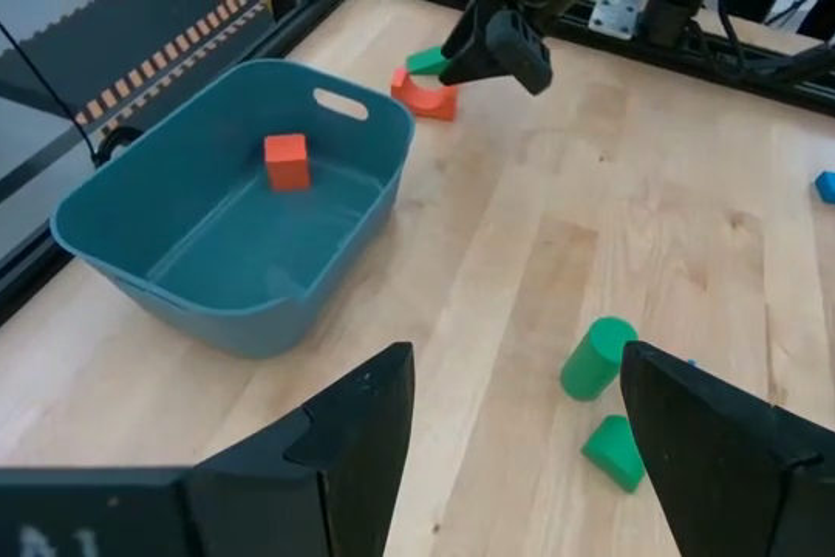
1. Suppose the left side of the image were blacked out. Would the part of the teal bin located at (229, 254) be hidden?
Yes.
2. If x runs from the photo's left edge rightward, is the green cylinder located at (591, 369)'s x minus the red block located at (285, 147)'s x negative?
No.
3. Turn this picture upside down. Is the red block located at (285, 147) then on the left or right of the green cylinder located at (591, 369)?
Right.
